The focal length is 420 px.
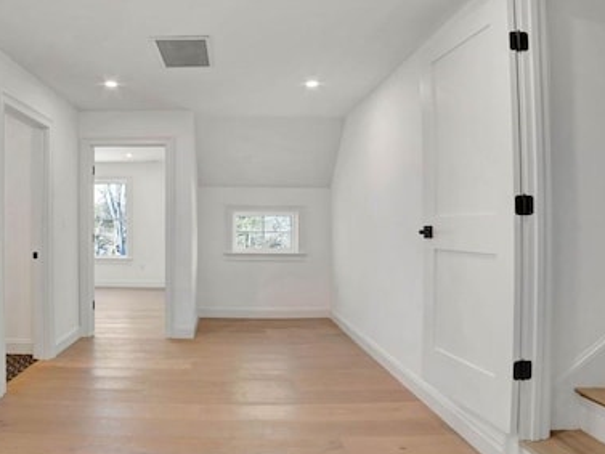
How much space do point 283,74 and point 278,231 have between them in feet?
8.82

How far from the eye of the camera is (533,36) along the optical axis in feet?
7.10

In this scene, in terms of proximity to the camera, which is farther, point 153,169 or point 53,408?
point 153,169

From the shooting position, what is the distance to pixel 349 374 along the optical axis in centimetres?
349

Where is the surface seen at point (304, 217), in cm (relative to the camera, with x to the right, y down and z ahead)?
(-3, -11, 572)

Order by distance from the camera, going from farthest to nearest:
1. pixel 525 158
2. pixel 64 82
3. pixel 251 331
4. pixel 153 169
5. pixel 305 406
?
pixel 153 169 → pixel 251 331 → pixel 64 82 → pixel 305 406 → pixel 525 158

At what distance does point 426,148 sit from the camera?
9.20ft

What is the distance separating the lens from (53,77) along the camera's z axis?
10.4 ft

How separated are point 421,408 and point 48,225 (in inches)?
127

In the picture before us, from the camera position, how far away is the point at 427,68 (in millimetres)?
2801

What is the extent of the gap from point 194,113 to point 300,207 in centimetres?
195

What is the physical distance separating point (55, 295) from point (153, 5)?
258 centimetres

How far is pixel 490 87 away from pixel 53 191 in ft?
10.9

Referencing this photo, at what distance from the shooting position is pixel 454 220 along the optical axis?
98.9 inches

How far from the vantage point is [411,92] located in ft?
10.6

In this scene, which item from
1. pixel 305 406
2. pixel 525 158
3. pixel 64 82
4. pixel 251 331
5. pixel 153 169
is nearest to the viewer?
pixel 525 158

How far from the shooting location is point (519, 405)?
2118 millimetres

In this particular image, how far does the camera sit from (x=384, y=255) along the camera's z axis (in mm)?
3724

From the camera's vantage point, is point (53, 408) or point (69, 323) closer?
point (53, 408)

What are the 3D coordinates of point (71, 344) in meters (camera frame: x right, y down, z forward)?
(-2.27, 1.15, 3.77)

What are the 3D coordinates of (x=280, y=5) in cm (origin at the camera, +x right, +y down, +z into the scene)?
(-15, -119, 238)

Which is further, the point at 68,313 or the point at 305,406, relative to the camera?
the point at 68,313

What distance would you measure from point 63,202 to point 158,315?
7.50ft
